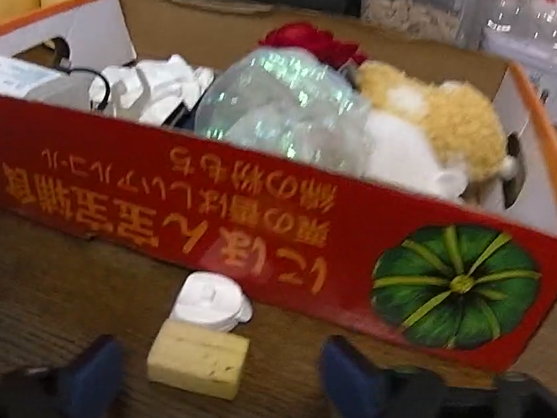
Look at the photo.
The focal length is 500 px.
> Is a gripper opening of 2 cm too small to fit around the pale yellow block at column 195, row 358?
yes
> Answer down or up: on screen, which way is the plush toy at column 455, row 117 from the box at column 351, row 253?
up
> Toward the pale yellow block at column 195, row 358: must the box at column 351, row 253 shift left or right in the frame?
left
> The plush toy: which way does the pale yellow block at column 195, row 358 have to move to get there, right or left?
right
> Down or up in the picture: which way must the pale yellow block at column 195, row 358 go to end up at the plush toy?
up
